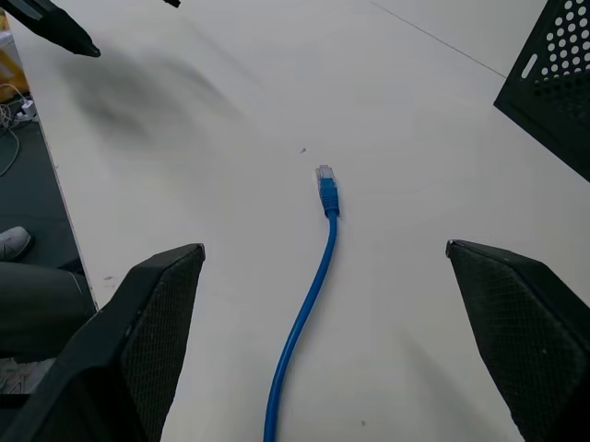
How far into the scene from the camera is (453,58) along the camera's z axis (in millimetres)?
350

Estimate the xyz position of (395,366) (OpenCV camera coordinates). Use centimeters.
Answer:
(4.8, 6.6, 16.6)

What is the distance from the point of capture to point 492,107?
30.5 centimetres

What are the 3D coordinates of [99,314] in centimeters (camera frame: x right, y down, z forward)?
(-3.4, 1.7, 6.4)

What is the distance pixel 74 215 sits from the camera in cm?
23.7

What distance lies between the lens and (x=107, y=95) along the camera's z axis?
317 mm

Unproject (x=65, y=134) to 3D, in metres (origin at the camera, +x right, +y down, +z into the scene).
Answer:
(-0.177, -0.068, 0.285)

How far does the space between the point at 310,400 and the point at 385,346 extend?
0.043m

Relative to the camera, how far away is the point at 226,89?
1.052ft

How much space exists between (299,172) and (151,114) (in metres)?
0.140

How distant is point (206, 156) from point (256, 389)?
0.561ft

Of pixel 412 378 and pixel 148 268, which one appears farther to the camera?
pixel 412 378

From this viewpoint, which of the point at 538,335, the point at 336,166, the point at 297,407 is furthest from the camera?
the point at 336,166

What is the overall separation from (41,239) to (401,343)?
3.994ft

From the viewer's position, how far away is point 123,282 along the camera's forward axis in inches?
2.89

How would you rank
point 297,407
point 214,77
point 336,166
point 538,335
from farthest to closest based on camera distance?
point 214,77
point 336,166
point 297,407
point 538,335

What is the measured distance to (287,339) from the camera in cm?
17.7

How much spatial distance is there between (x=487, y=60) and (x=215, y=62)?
262mm

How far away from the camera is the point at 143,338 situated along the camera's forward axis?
0.208ft

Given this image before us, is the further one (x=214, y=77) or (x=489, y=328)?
(x=214, y=77)

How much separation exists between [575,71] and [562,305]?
26.5 centimetres

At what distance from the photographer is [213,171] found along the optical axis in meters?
0.259

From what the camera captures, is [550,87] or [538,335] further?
[550,87]
